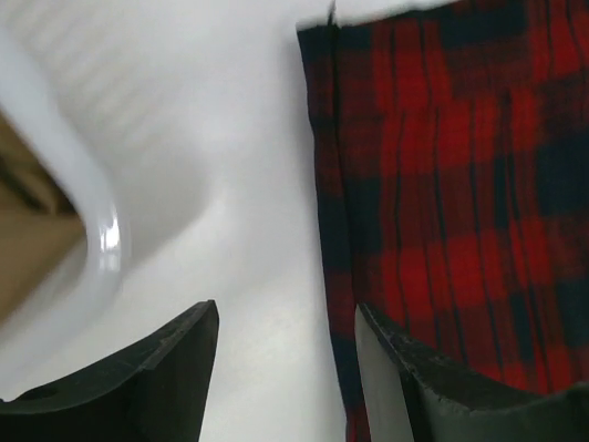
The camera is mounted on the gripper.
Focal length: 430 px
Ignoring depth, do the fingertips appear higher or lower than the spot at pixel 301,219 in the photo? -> Lower.
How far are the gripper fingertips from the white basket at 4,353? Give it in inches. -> 3.9in.
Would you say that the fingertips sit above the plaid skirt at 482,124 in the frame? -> No.
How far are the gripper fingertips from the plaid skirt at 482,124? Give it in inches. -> 6.3in.
